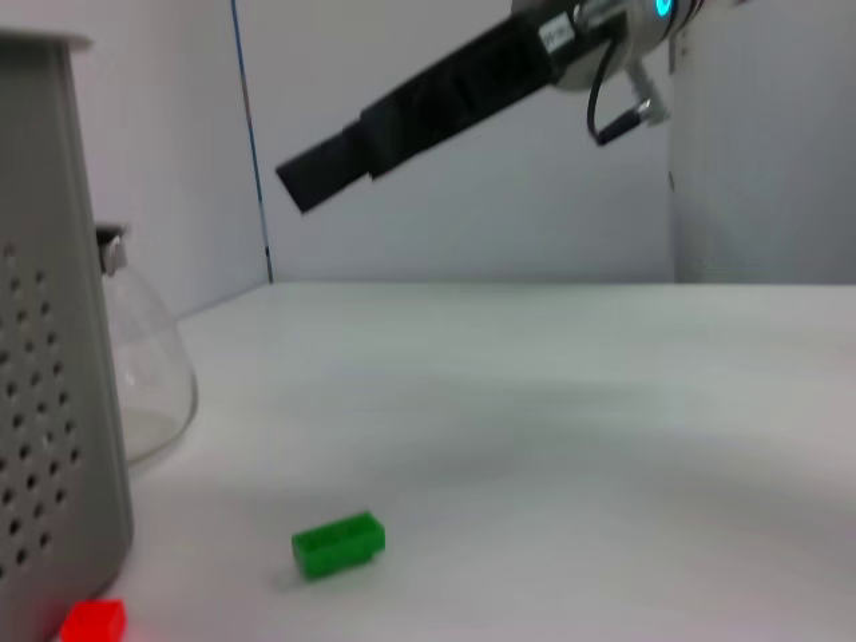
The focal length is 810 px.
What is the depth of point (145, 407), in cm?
46.5
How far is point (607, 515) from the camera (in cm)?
32.3
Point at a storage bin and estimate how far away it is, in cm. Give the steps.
Position in the image: (54, 347)
Edge pixels: (66, 36), (66, 614)
Span in the image = 614 - 36 = 578 px
Physical span ≈ 18.8 cm
Depth = focal length × physical span / span in the image = 810 × 18.8 / 578 = 26.3 cm
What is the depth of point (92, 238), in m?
0.28
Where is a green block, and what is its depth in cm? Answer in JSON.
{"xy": [339, 546], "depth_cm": 29.5}
